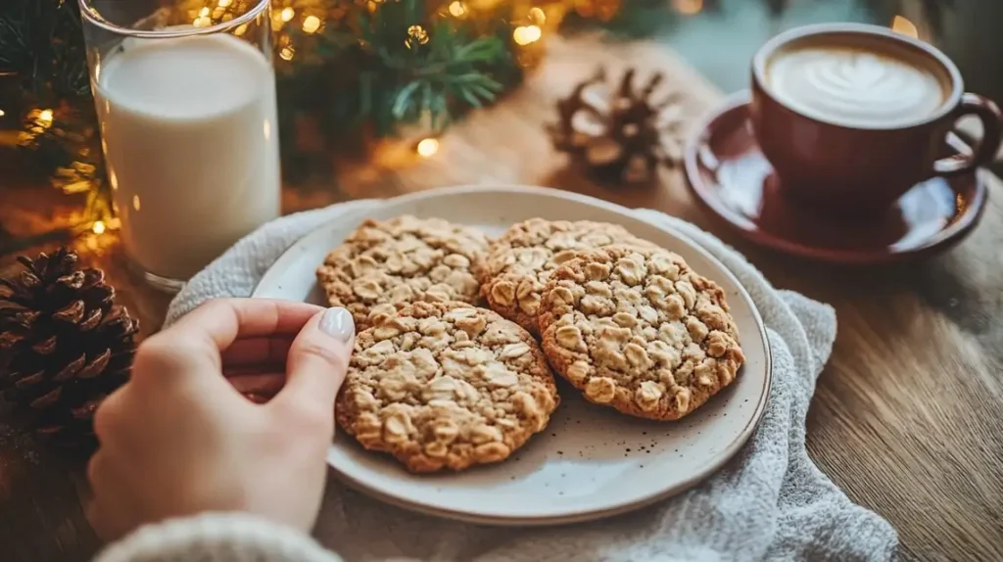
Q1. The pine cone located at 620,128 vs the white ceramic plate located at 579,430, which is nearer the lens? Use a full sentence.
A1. When the pine cone located at 620,128 and the white ceramic plate located at 579,430 are compared by distance to the camera, the closer is the white ceramic plate.

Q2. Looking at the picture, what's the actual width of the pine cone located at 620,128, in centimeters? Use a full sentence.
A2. The span of the pine cone located at 620,128 from edge to edge is 6.3 centimeters.

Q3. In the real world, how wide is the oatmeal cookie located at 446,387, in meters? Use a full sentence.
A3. Side to side, the width of the oatmeal cookie located at 446,387 is about 0.082 meters.

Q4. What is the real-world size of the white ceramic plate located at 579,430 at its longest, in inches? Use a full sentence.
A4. Along its longest axis, the white ceramic plate located at 579,430 measures 7.6 inches.

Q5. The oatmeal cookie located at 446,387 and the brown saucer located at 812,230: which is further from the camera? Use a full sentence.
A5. Measured from the camera, the farther of the oatmeal cookie located at 446,387 and the brown saucer located at 812,230 is the brown saucer.

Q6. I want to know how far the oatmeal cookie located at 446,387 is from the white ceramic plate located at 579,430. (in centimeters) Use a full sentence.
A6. The real-world distance between the oatmeal cookie located at 446,387 and the white ceramic plate located at 579,430 is approximately 5.9 centimeters.

